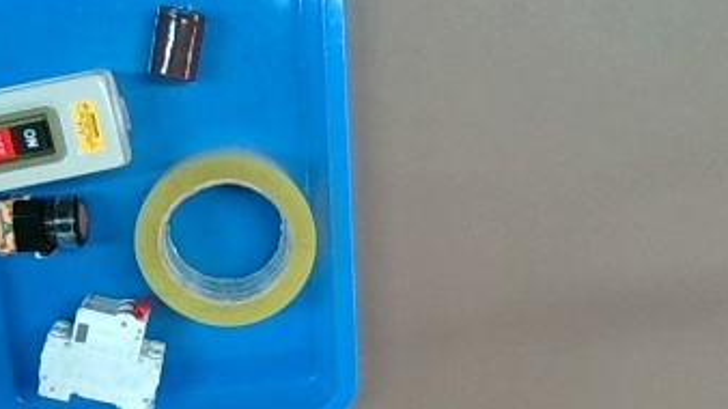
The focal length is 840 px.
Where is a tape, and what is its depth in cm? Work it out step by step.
Location: (214, 300)
Edges: (136, 238), (315, 238)
Apparent span = 315 - 136 = 179 px
Actual span ≈ 11.1 cm
Depth = focal length × actual span / apparent span = 840 × 11.1 / 179 = 52.1 cm
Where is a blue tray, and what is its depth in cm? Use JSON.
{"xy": [31, 5], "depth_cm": 52.1}
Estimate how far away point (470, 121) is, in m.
0.559
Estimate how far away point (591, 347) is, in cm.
61.1
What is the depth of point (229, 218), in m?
0.568
